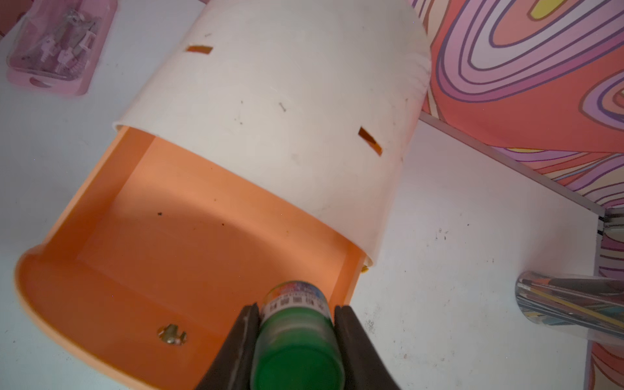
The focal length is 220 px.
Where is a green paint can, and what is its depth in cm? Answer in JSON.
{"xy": [297, 354], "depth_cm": 6.3}
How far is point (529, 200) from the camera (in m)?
0.429
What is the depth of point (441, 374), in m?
0.346
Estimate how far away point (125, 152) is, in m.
0.163
